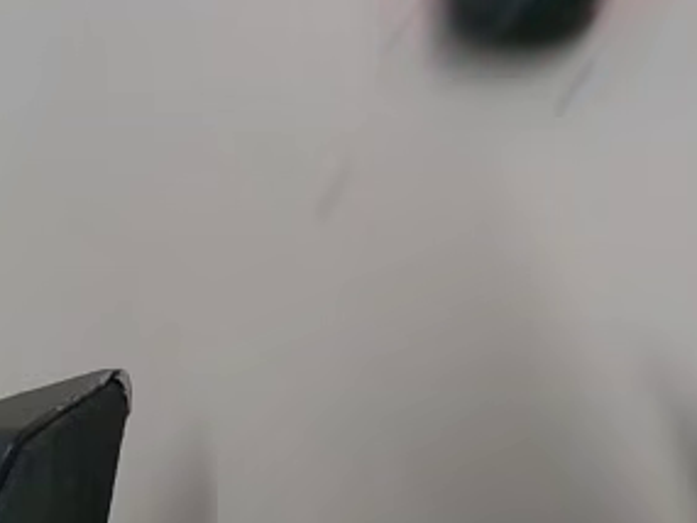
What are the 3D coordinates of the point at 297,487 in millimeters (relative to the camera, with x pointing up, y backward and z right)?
(-29, -121, -7)

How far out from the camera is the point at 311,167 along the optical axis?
0.534 ft

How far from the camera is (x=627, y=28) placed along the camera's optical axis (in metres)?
0.180

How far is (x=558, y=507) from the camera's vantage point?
11.8 cm

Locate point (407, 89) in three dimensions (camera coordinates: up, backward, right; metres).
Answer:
(0.030, -0.174, 0.010)

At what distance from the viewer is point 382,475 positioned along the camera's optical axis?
121 millimetres

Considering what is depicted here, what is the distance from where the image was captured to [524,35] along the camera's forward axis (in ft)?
0.590

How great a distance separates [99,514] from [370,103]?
10.0 centimetres

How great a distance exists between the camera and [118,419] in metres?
0.100

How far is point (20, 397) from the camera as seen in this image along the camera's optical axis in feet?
0.296

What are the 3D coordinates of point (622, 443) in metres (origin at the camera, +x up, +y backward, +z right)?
(-0.024, -0.123, 0.036)

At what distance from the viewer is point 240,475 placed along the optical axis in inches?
4.82

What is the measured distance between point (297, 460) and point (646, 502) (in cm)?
4.5

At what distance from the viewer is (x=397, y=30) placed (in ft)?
0.605
